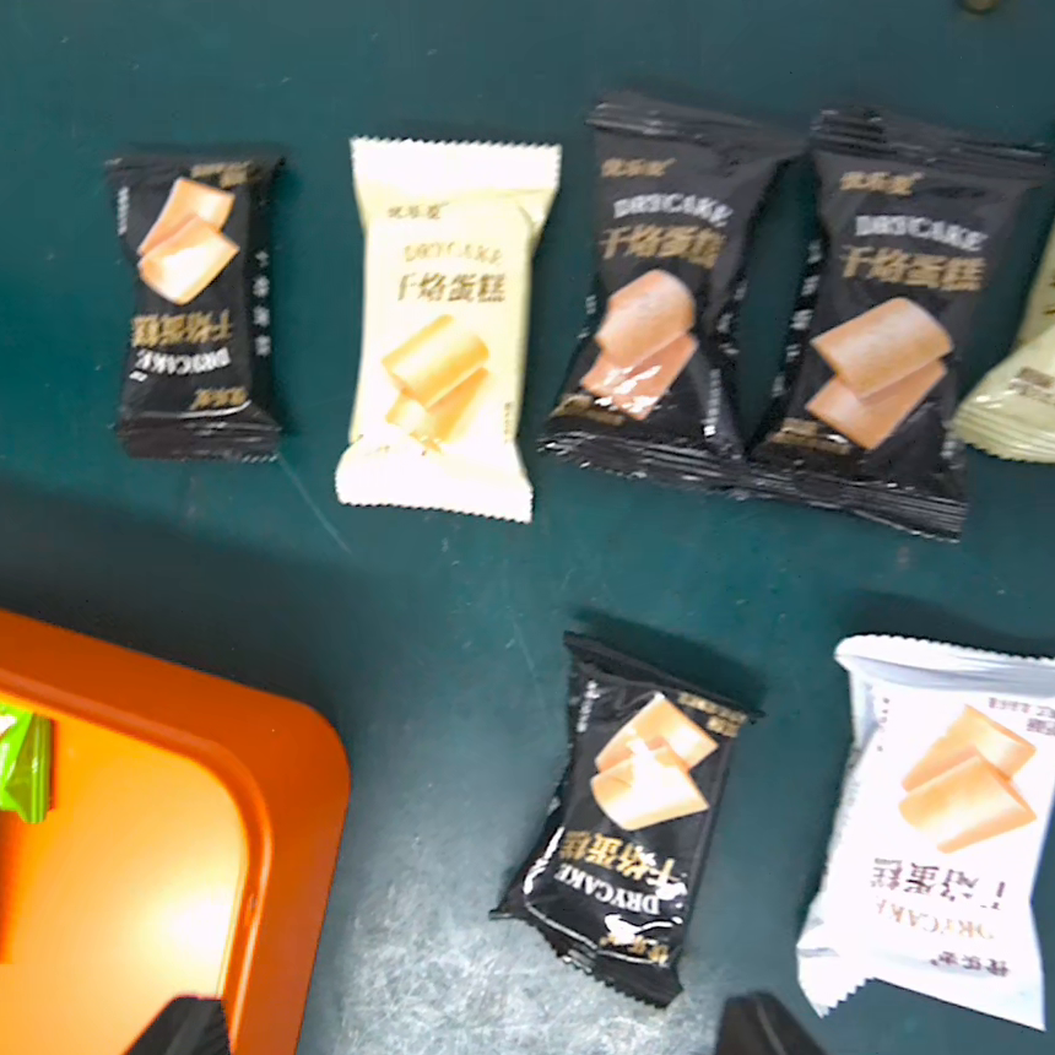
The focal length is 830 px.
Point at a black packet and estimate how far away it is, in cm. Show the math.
Pixel: (638, 815)
Edges: (579, 967), (663, 672)
Apparent size = √((663 - 579)² + (967 - 672)²) = 307 px
Real size ≈ 7.6 cm
Distance = focal length · real size / apparent size = 830 · 7.6 / 307 = 20.5 cm
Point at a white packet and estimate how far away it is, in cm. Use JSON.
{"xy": [943, 828], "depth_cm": 19.9}
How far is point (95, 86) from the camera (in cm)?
26.1
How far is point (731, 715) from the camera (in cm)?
20.7
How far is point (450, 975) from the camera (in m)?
0.24
